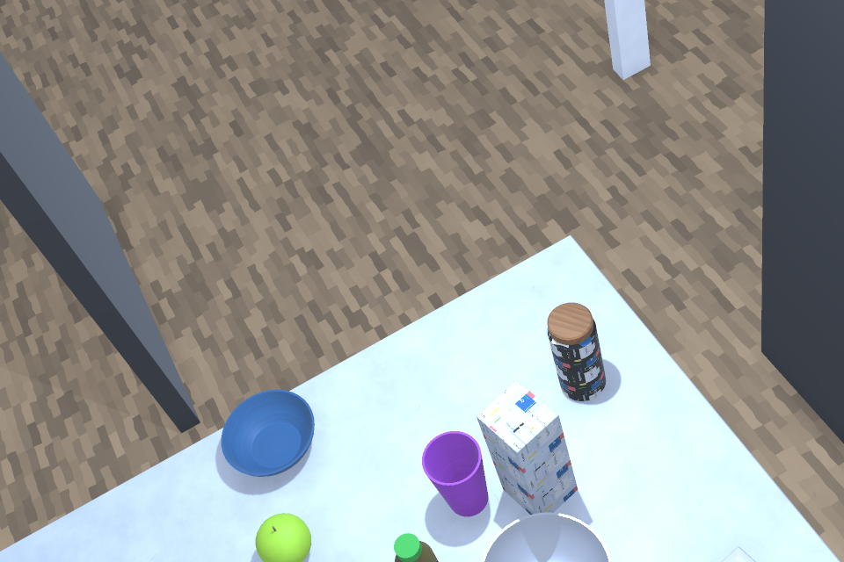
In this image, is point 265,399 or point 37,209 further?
point 37,209

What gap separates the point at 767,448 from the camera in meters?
2.134

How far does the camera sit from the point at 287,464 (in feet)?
5.170

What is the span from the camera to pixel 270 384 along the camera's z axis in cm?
246.0

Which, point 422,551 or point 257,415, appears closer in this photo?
point 422,551

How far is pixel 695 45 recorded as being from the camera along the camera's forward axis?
276.8 cm

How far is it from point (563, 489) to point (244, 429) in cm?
45.0

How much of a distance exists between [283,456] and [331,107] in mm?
1481

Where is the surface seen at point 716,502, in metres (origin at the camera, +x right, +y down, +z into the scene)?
(0.353, 0.266, 1.422)

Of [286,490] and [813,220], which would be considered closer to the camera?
[286,490]

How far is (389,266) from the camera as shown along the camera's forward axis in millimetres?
2577

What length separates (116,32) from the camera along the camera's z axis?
10.786 feet

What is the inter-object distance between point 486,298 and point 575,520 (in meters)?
0.396

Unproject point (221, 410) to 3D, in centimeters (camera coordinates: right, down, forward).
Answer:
(-41.3, 26.8, 244.8)

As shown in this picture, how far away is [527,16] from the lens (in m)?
2.955

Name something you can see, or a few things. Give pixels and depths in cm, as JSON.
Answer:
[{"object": "jar", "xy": [576, 351], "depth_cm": 144.4}, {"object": "box", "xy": [528, 450], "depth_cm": 132.4}]

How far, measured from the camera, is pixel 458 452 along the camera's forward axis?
1.462 metres

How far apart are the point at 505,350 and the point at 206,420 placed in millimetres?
1014
